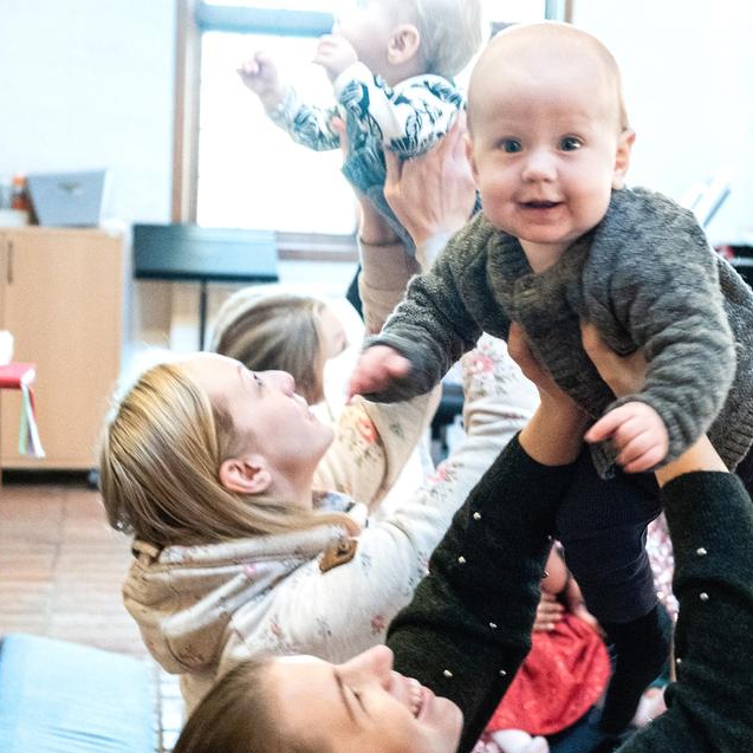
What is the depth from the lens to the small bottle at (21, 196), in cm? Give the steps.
Edges: (20, 174), (20, 210)
Physical span across the line of sight ≈ 17.3 cm
Apparent span = 210 − 174 = 36 px
Focal length ≈ 1460 px
Distance from the camera = focal length × physical span / apparent span = 1460 × 17.3 / 36 = 701.6 cm
